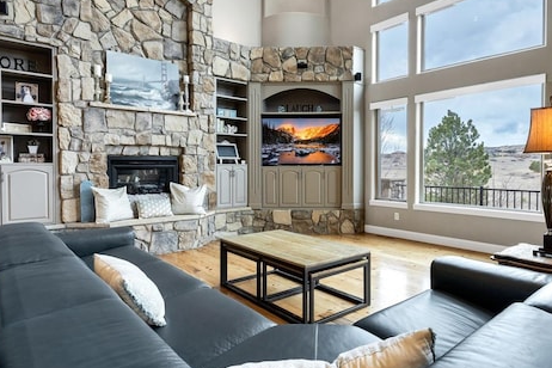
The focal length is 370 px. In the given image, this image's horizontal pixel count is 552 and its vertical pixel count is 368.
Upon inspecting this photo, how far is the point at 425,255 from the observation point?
4.53m

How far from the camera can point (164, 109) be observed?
5416mm

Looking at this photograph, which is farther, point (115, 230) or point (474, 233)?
point (474, 233)

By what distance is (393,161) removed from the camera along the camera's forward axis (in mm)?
5870

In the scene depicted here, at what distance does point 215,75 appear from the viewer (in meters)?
5.93

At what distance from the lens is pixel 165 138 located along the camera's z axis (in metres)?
5.39

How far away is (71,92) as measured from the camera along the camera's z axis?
4700 mm

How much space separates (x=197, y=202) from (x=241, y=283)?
2046 mm

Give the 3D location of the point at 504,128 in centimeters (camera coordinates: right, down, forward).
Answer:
(293, -71, 447)

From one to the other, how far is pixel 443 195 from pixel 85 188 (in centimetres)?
479

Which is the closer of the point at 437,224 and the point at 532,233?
the point at 532,233

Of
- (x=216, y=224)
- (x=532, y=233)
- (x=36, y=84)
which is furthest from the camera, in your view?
(x=216, y=224)

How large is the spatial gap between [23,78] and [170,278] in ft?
12.8

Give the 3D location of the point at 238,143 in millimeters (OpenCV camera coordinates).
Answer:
(-632, -697, 6546)

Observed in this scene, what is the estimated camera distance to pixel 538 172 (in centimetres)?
419

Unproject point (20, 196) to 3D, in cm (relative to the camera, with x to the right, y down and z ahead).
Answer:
(-285, 14, 448)

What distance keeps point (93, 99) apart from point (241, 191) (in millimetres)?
2500

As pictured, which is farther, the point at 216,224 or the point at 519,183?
the point at 216,224

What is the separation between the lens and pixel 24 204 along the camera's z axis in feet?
14.8

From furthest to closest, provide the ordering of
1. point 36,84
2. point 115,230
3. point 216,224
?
1. point 216,224
2. point 36,84
3. point 115,230

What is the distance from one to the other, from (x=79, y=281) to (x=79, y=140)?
392cm

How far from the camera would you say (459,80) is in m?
4.79

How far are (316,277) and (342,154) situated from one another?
3.79m
